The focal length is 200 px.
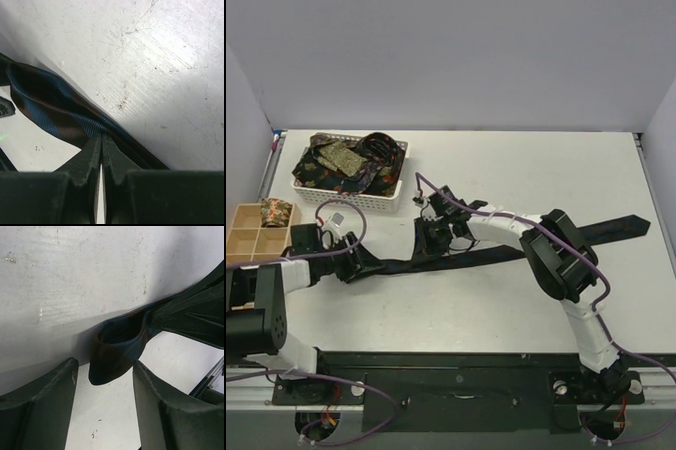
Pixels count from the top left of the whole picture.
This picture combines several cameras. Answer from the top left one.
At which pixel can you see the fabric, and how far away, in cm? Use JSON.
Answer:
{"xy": [49, 105], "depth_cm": 15.8}

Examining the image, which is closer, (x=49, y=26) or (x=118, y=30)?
(x=118, y=30)

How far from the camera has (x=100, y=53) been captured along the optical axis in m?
0.130

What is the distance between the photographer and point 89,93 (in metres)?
0.151

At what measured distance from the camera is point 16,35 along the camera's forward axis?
18.2cm

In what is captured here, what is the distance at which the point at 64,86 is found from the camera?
161mm

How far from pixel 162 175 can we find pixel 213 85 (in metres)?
0.078

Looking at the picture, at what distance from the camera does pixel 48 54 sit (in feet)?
0.535

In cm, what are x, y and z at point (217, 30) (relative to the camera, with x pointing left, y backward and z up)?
(-4.5, -8.7, 3.5)

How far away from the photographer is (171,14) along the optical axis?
0.096 meters

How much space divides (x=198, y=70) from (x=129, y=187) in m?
0.083

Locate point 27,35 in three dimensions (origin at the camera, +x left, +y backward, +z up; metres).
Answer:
(0.073, -0.172, 0.066)

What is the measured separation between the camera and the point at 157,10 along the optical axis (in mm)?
99

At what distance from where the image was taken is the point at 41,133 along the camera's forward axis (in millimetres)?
224

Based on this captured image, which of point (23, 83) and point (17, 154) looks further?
point (17, 154)

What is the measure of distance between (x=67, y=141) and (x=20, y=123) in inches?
4.51

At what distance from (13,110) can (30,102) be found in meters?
0.015

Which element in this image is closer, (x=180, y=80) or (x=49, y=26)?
(x=180, y=80)
